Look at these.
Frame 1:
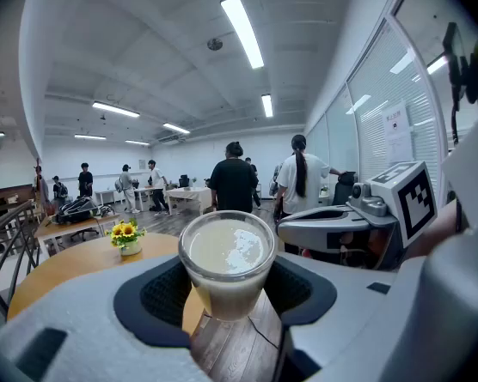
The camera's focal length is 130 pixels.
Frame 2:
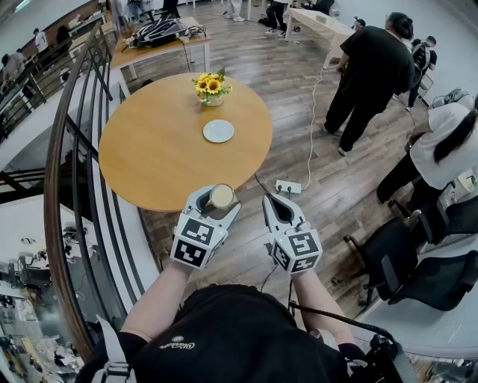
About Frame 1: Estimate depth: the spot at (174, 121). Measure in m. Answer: Its depth is about 4.62 m.
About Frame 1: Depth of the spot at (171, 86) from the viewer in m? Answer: Depth: 2.58 m.
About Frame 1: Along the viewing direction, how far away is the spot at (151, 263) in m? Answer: That's 0.06 m.
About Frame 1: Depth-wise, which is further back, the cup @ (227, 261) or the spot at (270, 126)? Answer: I'd go with the spot at (270, 126).
